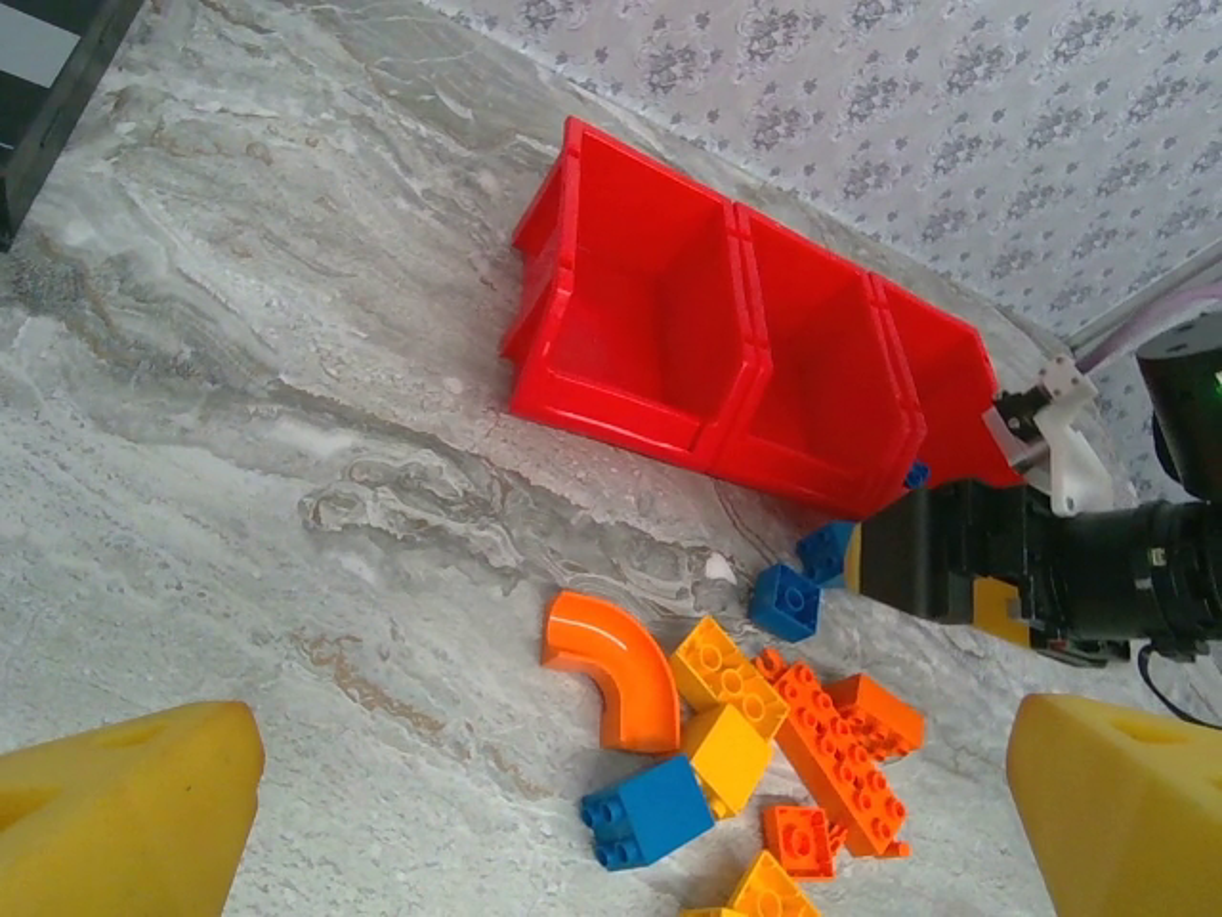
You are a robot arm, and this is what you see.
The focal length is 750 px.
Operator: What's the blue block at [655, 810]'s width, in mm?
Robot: It's about 32 mm across.
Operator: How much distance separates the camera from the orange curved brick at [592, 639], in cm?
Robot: It's about 35 cm away.
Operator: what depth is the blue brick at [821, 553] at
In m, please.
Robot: That's 0.45 m.
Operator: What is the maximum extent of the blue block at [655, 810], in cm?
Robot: 5 cm end to end.
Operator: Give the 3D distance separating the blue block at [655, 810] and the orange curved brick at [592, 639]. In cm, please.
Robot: Just about 8 cm.
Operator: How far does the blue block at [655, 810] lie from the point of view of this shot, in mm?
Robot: It's roughly 303 mm from the lens.
